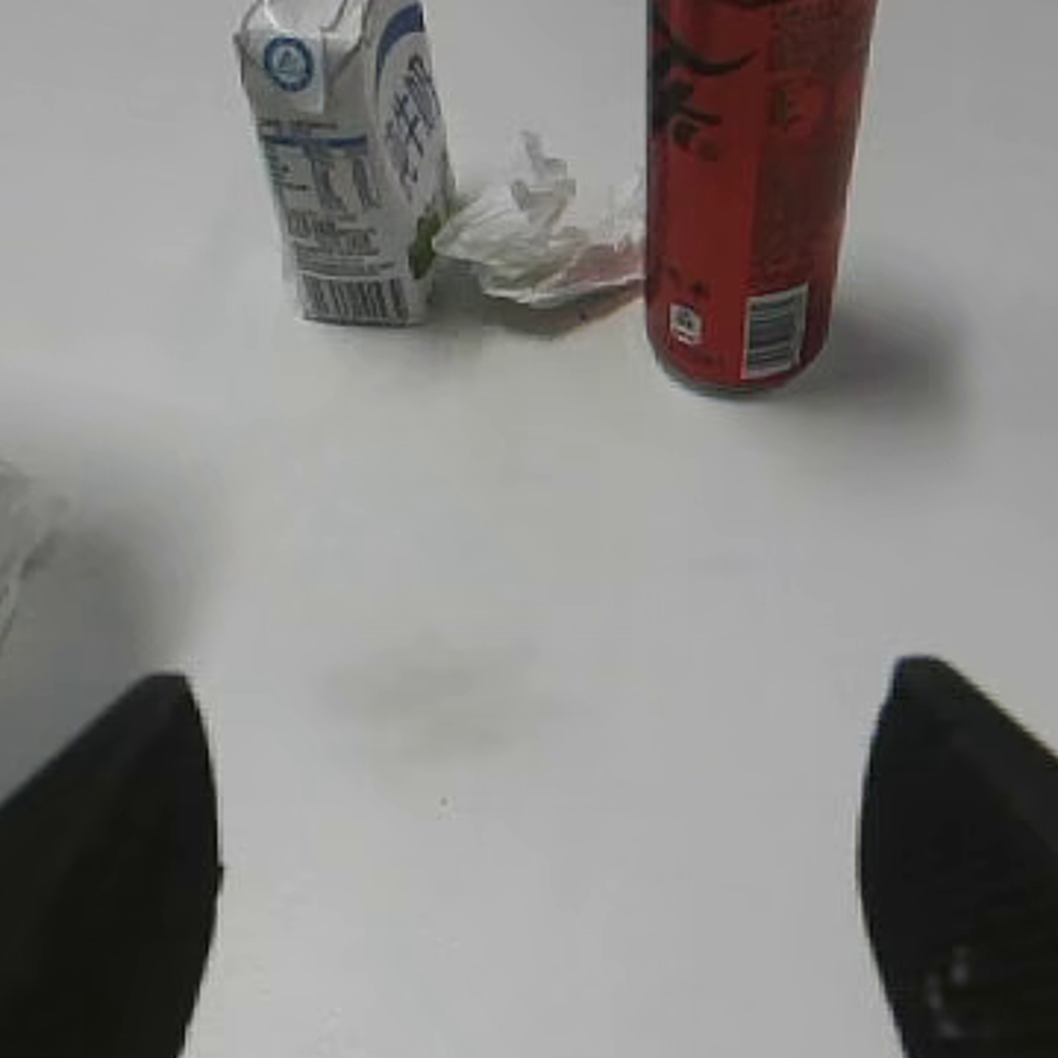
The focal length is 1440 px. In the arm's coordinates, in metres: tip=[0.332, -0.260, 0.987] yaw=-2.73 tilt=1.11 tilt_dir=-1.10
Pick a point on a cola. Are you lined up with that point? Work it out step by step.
Cola: pixel (765, 110)
Going straight down, the gripper lands: below the image
Offset right in the image ≈ 0.046 m
Offset up in the image ≈ 0.231 m
Image right, in the arm's axes = (cos(yaw), sin(yaw)) = (cos(-2.73), sin(-2.73)) = (-0.916, -0.400)
Image up, in the arm's axes = (-sin(yaw), cos(yaw)) = (0.400, -0.916)
Move = offset right · image right + offset up · image up = 0.046 · (-0.916, -0.400) + 0.231 · (0.400, -0.916) = (0.050, -0.230) m
Target = tip + move = (0.332, -0.260) + (0.050, -0.230) = (0.382, -0.490) m
Length of the move = √(0.050² + (-0.230)²) = 0.235 m
Lined up (within 0.02 m)? 0.235 ≥ 0.02, so no
